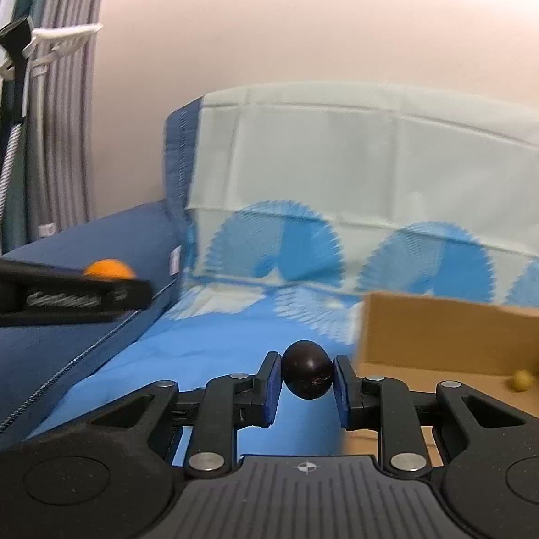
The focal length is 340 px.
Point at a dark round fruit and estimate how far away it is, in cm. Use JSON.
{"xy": [306, 376], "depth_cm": 13.4}
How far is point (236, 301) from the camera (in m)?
0.64
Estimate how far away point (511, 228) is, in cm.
57.6
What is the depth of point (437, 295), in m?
0.62
